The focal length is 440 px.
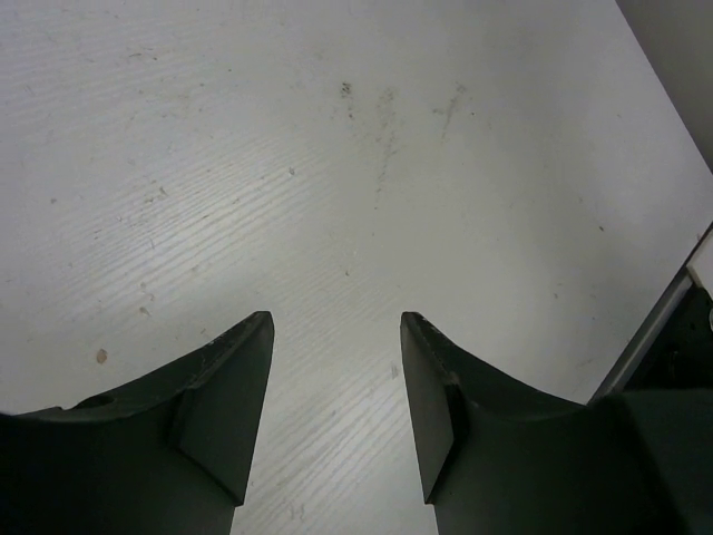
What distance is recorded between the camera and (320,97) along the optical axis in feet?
0.840

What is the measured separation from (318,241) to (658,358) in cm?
29.8

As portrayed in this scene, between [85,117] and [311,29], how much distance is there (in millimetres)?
142

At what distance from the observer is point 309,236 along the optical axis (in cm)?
23.4

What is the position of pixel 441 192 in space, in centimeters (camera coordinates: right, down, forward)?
(6.1, -5.3, 28.4)

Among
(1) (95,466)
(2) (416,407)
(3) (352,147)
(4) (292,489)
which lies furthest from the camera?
(3) (352,147)

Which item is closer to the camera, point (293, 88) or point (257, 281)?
point (257, 281)

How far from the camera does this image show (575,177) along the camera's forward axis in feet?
1.163

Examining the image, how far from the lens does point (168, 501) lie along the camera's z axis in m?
0.070

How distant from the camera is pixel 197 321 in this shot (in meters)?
0.200

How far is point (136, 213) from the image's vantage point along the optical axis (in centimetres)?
19.7

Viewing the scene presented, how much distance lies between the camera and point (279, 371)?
21.2 cm

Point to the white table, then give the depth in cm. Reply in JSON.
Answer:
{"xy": [279, 134], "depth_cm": 23.9}

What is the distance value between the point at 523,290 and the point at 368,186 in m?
0.133

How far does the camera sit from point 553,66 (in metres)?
0.374

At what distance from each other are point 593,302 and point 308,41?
0.277 meters

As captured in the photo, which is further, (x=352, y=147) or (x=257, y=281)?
(x=352, y=147)

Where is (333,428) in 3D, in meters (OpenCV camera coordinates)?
(-0.007, 0.078, 0.219)
